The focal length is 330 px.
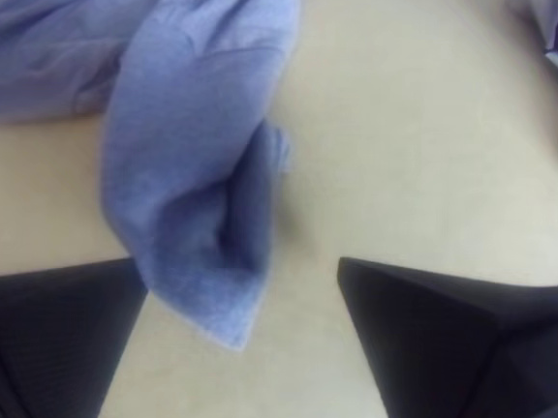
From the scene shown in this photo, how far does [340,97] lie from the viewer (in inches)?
6.27

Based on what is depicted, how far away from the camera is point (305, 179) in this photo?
0.469ft

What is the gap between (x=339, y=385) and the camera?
0.112 m

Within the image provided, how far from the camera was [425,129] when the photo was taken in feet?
0.497

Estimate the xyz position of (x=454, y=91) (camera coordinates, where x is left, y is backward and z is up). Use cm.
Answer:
(-10.1, -16.1, 6.3)

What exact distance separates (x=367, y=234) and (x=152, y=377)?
0.104 m

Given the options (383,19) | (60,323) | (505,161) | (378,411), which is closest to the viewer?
(60,323)

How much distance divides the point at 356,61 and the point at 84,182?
15.8cm

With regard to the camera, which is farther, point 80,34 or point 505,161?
point 80,34

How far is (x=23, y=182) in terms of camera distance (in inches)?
5.78

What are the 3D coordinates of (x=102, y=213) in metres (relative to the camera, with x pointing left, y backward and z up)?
(0.082, -0.139, -0.003)

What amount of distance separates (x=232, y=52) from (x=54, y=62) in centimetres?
13.4

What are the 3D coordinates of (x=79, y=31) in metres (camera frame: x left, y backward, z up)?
(0.147, -0.189, 0.131)

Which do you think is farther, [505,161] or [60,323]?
[505,161]

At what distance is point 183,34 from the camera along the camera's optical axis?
0.505 feet

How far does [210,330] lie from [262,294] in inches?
0.95

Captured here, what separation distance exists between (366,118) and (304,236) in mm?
67

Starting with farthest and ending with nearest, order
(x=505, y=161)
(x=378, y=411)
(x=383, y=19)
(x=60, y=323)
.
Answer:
(x=383, y=19) → (x=505, y=161) → (x=378, y=411) → (x=60, y=323)

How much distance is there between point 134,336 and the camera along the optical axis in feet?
0.391

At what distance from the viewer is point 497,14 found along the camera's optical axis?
19.3 cm

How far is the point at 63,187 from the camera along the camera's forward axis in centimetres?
14.5

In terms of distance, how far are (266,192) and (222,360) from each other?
0.070 meters

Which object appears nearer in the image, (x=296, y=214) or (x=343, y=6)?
(x=296, y=214)
